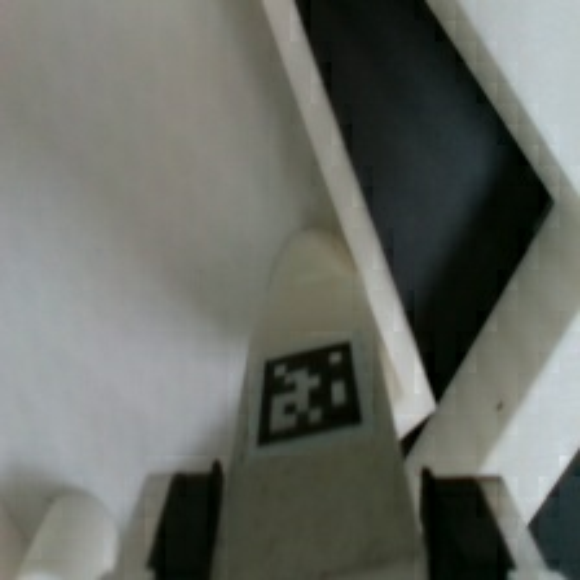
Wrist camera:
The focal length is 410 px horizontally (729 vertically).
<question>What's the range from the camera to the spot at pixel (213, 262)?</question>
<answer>About 5.7 inches.</answer>
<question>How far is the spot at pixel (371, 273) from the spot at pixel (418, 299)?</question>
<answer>About 0.8 inches.</answer>
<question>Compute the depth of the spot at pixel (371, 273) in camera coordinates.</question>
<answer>About 5.3 inches.</answer>
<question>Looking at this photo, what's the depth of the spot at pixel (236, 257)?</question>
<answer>About 5.6 inches.</answer>
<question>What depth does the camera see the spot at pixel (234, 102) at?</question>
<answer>About 5.2 inches.</answer>
